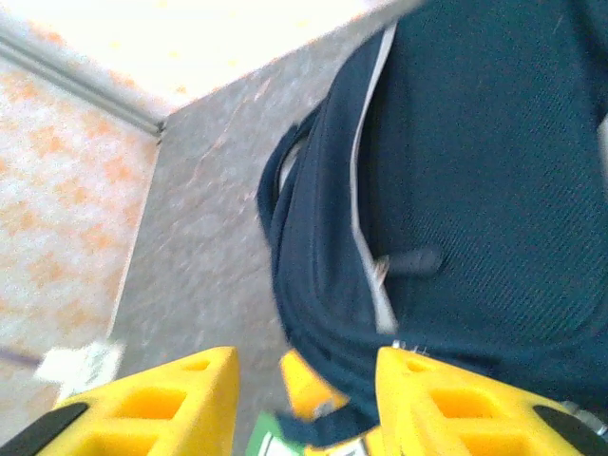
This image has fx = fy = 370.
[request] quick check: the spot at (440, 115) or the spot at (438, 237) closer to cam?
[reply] spot at (438, 237)
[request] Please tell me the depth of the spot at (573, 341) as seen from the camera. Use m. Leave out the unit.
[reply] 0.155
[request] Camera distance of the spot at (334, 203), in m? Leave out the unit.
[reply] 0.257
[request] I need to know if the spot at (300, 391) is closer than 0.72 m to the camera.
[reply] yes
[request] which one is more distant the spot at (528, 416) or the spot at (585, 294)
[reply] spot at (585, 294)
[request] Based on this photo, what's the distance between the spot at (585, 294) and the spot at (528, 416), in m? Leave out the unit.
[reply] 0.122
